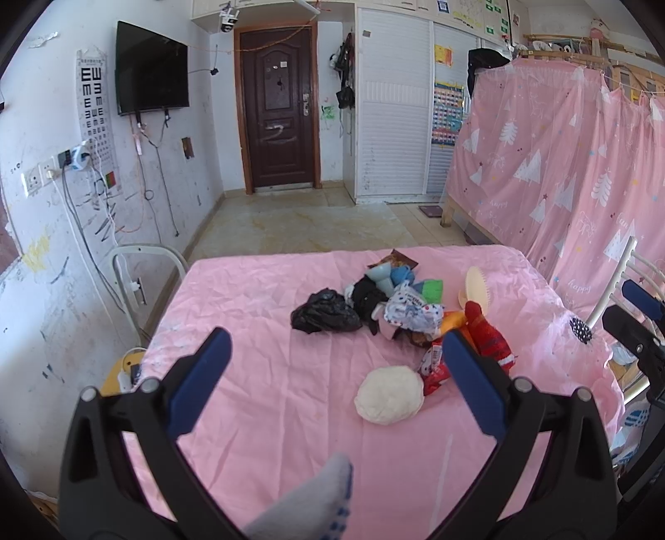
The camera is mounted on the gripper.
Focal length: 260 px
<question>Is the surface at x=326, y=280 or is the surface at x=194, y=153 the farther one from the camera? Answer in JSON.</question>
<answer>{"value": "surface at x=194, y=153"}</answer>
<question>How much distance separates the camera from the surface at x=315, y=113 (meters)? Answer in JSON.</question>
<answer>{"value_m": 2.49}</answer>
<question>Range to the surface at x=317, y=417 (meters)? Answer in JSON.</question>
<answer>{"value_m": 0.19}</answer>
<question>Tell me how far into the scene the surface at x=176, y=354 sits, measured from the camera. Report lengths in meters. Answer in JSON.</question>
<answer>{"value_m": 0.24}</answer>
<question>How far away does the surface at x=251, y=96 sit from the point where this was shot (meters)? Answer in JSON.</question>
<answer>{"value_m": 2.29}</answer>
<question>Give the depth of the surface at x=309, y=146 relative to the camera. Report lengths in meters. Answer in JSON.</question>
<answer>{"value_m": 2.72}</answer>
